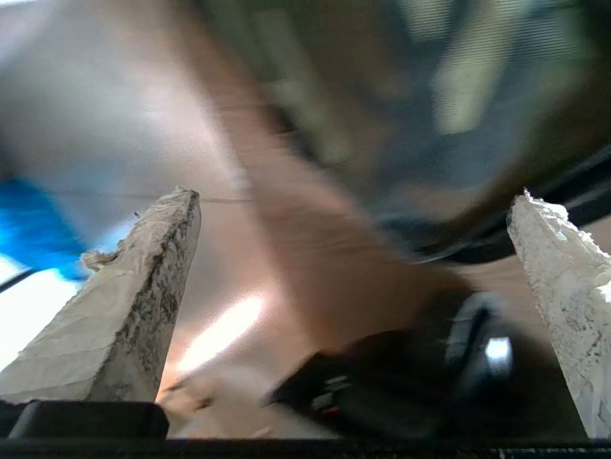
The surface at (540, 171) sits 9 inches from the camera.
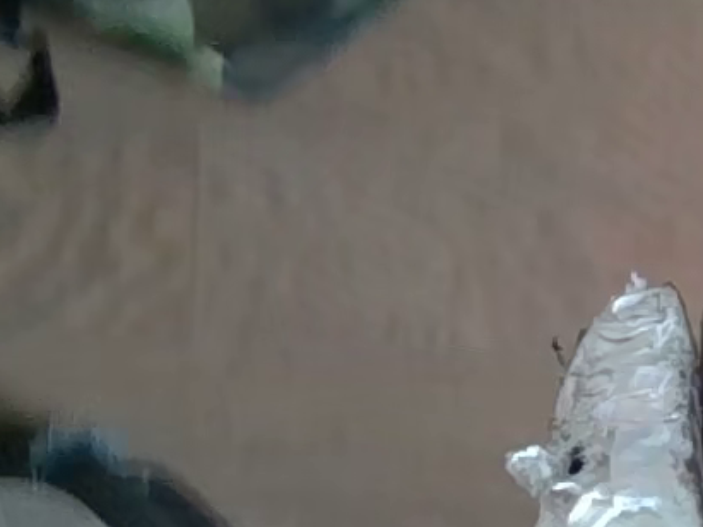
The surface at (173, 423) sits 26 inches from the camera.
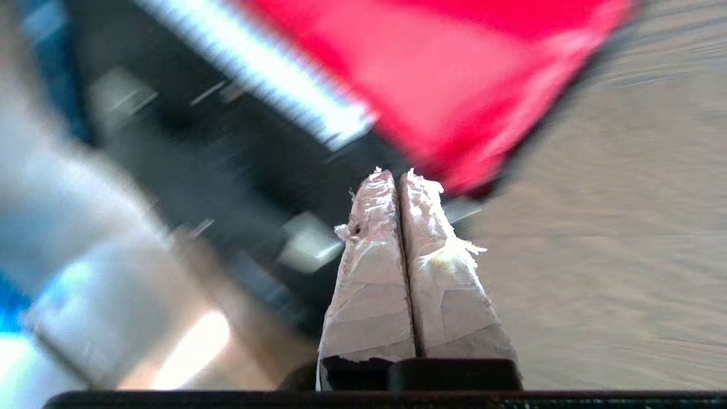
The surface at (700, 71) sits 9 inches from the camera.
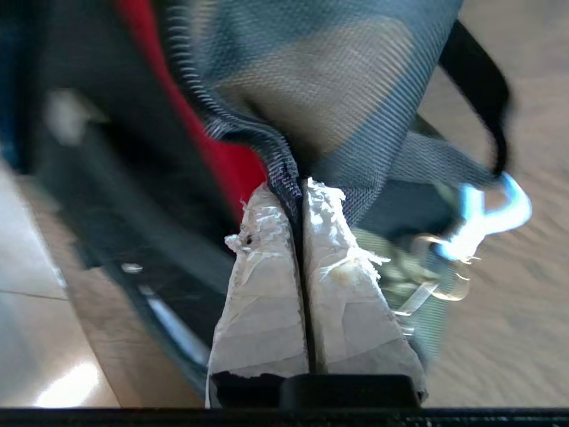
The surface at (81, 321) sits 24 inches from the camera.
